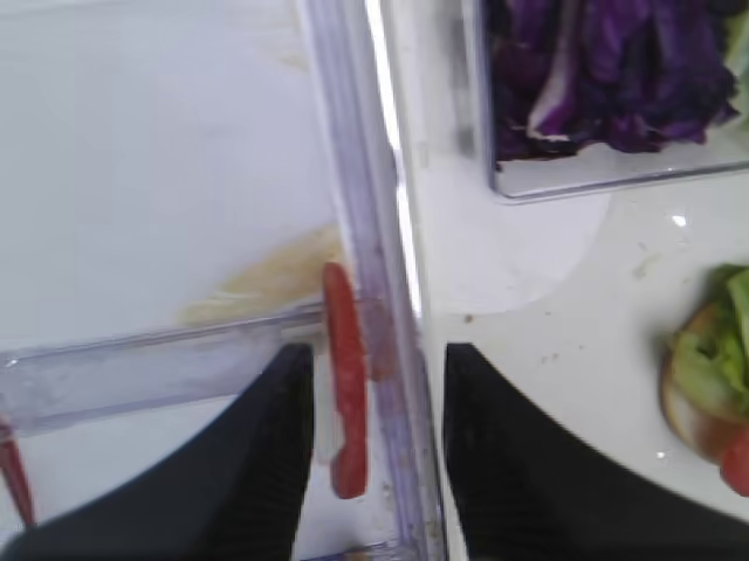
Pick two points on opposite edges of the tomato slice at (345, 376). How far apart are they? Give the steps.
Actual size ≈ 9.1 cm
Edges: (341, 267), (351, 497)
Size in pixels = √((351 - 341)² + (497 - 267)²) = 230 px
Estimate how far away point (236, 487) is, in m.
0.067
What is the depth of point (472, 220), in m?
0.240
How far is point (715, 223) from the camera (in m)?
0.253
